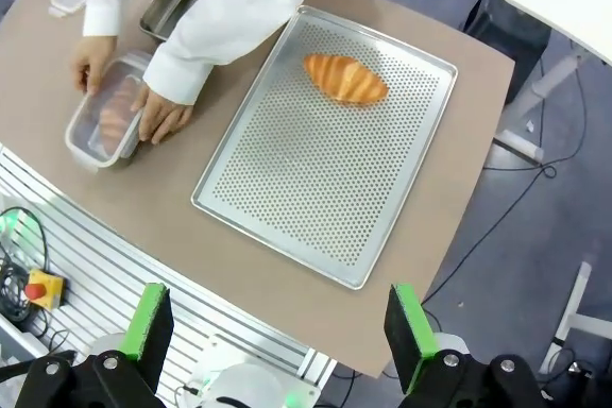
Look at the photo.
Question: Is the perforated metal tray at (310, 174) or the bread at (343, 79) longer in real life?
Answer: the perforated metal tray

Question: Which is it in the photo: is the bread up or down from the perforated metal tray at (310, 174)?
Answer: up

